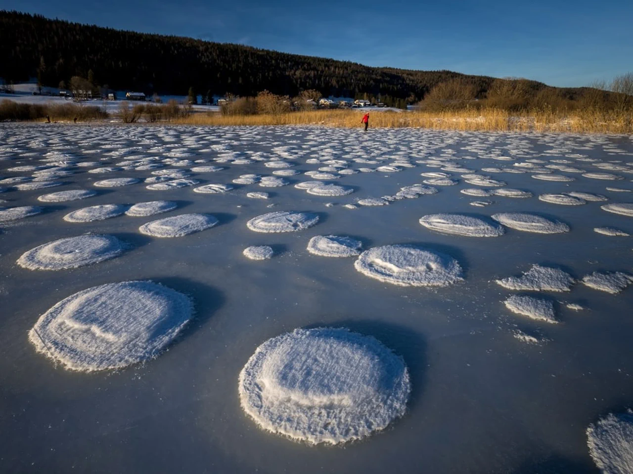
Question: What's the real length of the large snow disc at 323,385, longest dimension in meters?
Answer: 1.06 m

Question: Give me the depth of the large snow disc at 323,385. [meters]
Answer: 2.27 m

